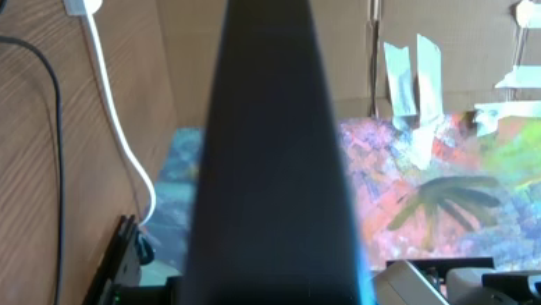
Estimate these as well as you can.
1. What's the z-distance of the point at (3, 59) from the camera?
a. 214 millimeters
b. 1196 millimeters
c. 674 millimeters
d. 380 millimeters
d. 380 millimeters
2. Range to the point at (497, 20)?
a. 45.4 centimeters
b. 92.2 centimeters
b. 92.2 centimeters
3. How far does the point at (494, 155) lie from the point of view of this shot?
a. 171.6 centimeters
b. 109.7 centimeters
b. 109.7 centimeters
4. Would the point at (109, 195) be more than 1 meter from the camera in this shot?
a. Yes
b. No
b. No
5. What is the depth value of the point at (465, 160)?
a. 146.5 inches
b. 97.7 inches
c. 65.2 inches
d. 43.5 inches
d. 43.5 inches
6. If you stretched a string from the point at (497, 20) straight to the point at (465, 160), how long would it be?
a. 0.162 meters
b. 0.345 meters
b. 0.345 meters
